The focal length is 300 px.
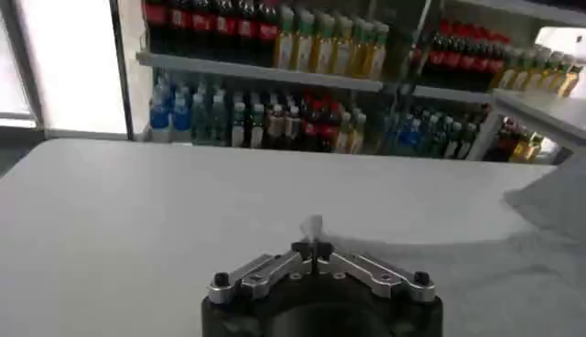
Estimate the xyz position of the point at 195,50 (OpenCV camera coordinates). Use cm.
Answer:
(-33.4, -41.2, 102.0)

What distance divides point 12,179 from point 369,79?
1.116 metres

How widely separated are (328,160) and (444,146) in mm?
1189

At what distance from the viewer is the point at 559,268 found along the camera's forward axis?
12.01 inches

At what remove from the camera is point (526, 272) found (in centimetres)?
29.4

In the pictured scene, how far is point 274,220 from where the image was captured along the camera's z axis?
0.300 meters

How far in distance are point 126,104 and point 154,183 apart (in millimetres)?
774

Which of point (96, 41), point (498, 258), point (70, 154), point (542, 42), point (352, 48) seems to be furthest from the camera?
point (542, 42)

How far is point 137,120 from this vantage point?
1128 mm

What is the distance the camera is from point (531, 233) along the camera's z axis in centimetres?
35.0

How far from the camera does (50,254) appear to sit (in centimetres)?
22.8

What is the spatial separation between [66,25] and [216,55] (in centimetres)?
94.6

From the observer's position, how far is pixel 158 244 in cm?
25.3

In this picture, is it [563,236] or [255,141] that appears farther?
[255,141]

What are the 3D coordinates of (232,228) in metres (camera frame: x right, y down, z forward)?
(-0.058, 0.052, 0.282)

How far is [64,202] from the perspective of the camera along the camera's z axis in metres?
0.276

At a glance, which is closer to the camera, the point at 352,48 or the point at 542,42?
the point at 352,48
